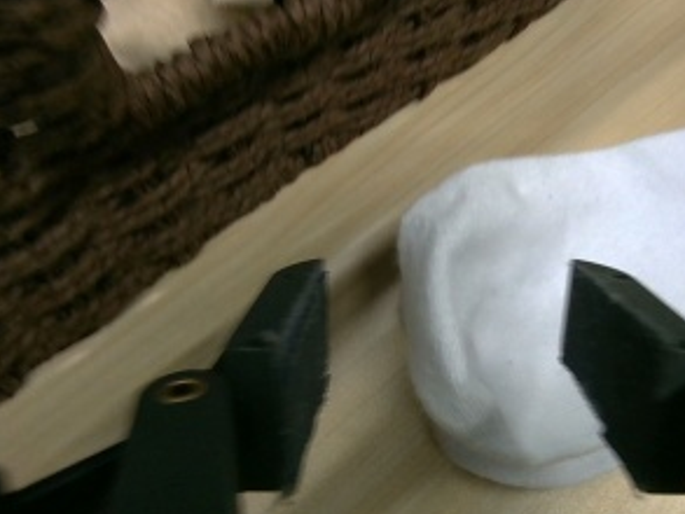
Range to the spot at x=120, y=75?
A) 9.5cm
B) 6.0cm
A) 9.5cm
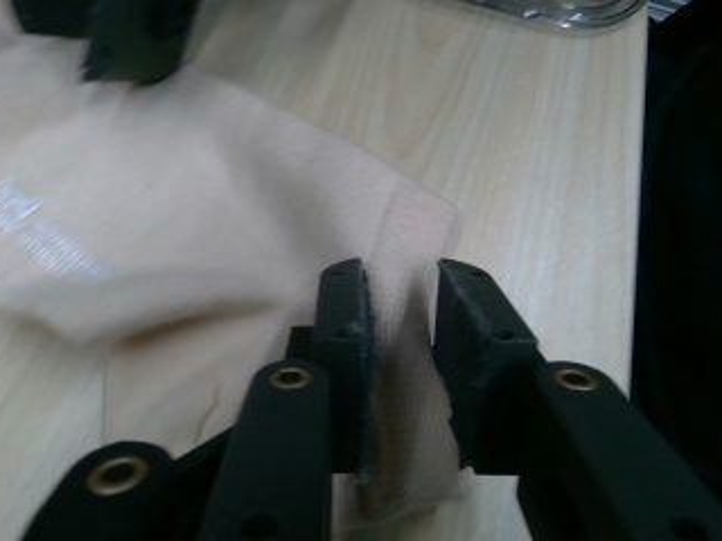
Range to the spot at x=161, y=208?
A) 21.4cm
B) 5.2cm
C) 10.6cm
C) 10.6cm
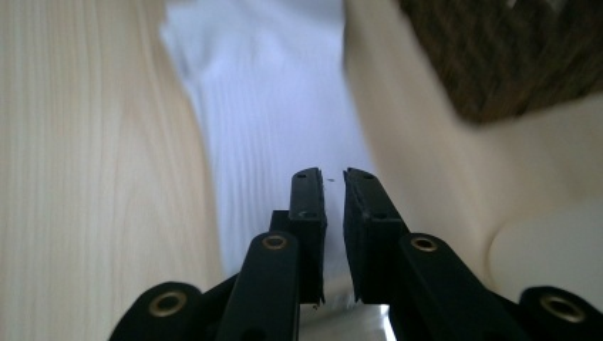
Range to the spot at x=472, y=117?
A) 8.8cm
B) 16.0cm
B) 16.0cm
